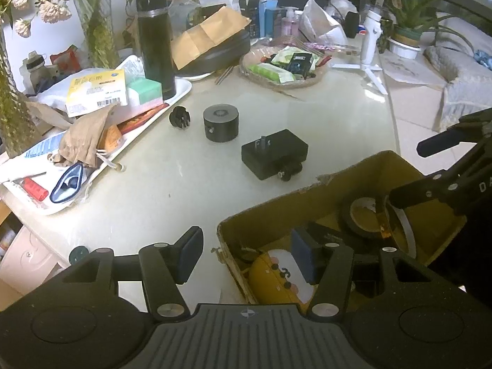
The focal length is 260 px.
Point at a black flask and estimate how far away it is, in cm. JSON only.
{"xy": [155, 44], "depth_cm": 45.0}
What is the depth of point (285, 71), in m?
0.570
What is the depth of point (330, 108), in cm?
51.0
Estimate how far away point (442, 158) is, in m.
1.078
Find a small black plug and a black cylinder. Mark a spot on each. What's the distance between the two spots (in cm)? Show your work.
Small black plug: at (179, 116), depth ≈ 43.7 cm
Black cylinder: at (221, 122), depth ≈ 39.9 cm
Gap in the image plane ≈ 8.1 cm
Depth gap = 43.7 − 39.9 = 3.8 cm
Straight-line distance = √(gap in the image plane² + depth gap²) = √(8.1² + 3.8²) = 8.9 cm
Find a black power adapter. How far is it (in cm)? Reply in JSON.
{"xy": [274, 153], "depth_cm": 35.8}
